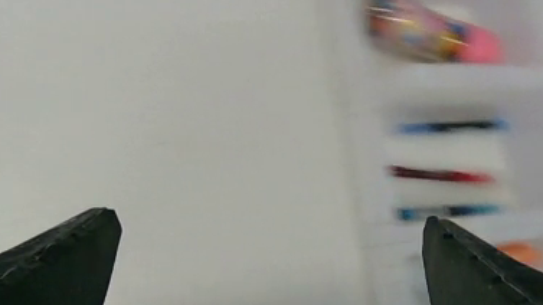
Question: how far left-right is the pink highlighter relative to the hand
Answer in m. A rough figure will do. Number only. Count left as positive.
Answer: -0.10

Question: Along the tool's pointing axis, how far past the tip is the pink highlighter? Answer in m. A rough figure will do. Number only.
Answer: 0.31

